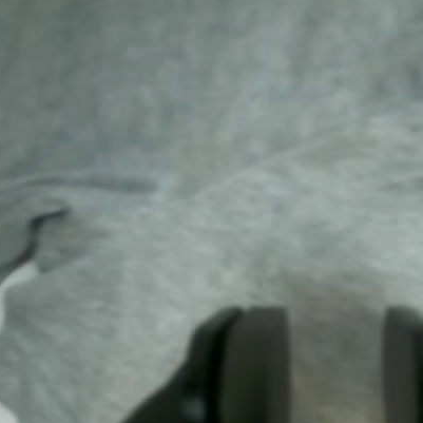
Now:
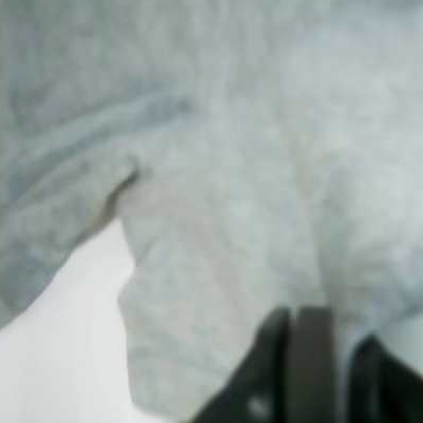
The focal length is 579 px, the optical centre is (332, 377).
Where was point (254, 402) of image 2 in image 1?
on the gripper
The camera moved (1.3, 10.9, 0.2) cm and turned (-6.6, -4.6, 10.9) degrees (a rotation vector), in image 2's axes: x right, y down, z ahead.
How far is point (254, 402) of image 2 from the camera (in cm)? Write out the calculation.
In image 1: it moves with the camera, so can't triangulate
Depth ≈ 9.1 cm
